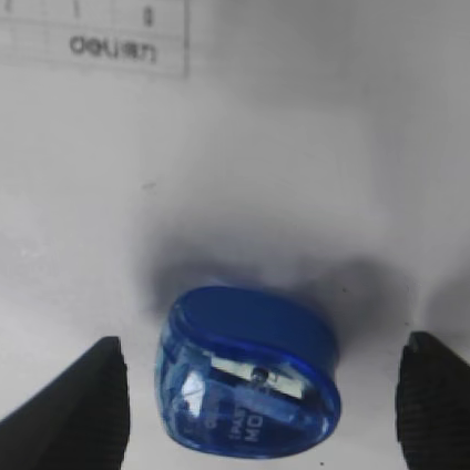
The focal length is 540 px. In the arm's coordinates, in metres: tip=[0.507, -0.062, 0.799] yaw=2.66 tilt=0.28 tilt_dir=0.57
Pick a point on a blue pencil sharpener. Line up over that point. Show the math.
Blue pencil sharpener: at (245, 375)
Where the gripper would land: (259, 349)
Offset right in the picture ~ -0.001 m
Offset up in the picture ~ 0.003 m
Picture right, in the arm's axes = (cos(yaw), sin(yaw)) = (cos(2.66), sin(2.66)) = (-0.886, 0.463)
Picture up, in the arm's axes = (-sin(yaw), cos(yaw)) = (-0.463, -0.886)
Move = offset right * picture right + offset up * picture up = -0.001 * (-0.886, 0.463) + 0.003 * (-0.463, -0.886) = (-0.001, -0.003) m
New position = tip + move = (0.507, -0.062) + (-0.001, -0.003) = (0.506, -0.065) m
Distance to move = sqrt((-0.001)**2 + (-0.003)**2) = 0.003 m
Lined up to begin with (within 0.02 m)? 0.003 < 0.02, so yes
